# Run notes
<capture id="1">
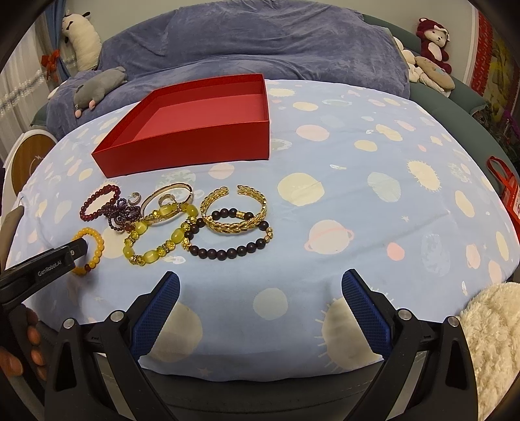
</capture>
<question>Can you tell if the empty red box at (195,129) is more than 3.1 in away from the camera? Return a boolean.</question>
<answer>true</answer>
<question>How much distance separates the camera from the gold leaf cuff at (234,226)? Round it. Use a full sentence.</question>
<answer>The photo places the gold leaf cuff at (234,226) at a depth of 6 in.</answer>
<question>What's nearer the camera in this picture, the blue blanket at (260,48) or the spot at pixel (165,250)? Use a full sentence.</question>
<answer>Checking the blue blanket at (260,48) against the spot at pixel (165,250), the one with less depth is the spot at pixel (165,250).</answer>
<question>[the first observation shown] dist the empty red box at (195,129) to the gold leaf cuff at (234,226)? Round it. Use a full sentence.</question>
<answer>The segment joining the empty red box at (195,129) and the gold leaf cuff at (234,226) has a length of 4 in.</answer>
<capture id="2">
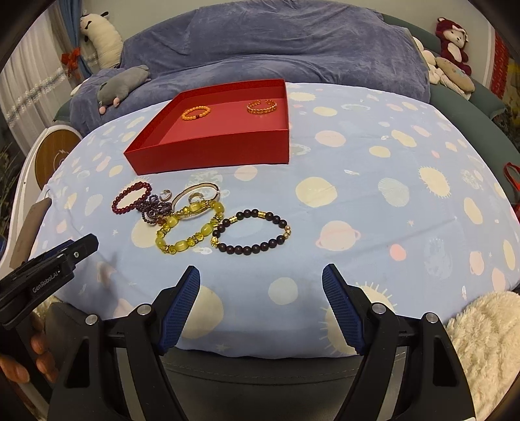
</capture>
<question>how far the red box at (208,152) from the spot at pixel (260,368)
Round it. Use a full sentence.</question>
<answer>As the crow flies, the red box at (208,152) to the spot at pixel (260,368) is 9 in.</answer>
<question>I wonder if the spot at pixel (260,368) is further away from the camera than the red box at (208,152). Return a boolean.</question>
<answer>false</answer>
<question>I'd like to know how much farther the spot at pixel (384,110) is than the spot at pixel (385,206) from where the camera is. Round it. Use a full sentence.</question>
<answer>Relative to the spot at pixel (385,206), the spot at pixel (384,110) is further back by 6 in.</answer>
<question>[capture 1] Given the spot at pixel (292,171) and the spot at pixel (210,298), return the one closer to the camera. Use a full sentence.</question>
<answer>Of the two, the spot at pixel (292,171) and the spot at pixel (210,298), the one nearest the camera is the spot at pixel (210,298).</answer>
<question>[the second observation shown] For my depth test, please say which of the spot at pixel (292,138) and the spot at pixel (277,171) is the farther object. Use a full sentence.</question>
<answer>Comparing the spot at pixel (292,138) with the spot at pixel (277,171), the object at greater depth is the spot at pixel (292,138).</answer>
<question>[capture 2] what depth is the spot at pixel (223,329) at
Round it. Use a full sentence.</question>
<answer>Seen from the camera, the spot at pixel (223,329) lies at a depth of 6 in.</answer>
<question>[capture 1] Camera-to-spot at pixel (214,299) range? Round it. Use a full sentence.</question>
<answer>Along the camera's viewing axis, the spot at pixel (214,299) is 5 in out.</answer>
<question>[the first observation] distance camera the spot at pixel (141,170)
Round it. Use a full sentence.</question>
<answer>The range from the camera to the spot at pixel (141,170) is 9 in.</answer>
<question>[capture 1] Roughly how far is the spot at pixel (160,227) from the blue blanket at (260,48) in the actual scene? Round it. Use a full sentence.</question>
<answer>The direct distance between the spot at pixel (160,227) and the blue blanket at (260,48) works out to 50 in.</answer>
